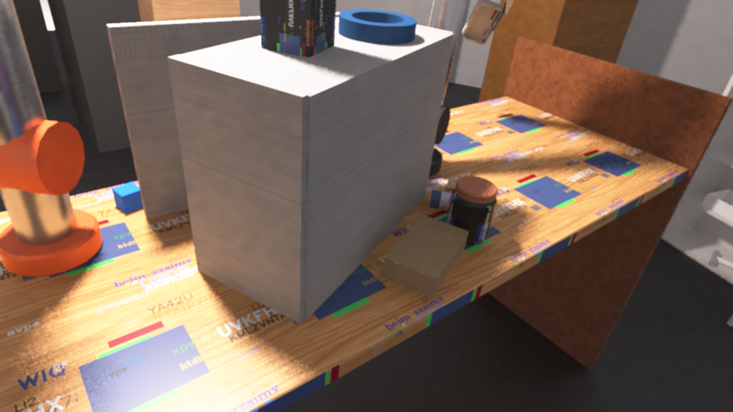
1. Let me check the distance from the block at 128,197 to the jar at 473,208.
0.550 m
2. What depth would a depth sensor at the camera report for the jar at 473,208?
0.729 m
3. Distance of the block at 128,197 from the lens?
0.759 m
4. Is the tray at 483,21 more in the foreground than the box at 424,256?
no
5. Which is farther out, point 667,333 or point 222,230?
point 667,333
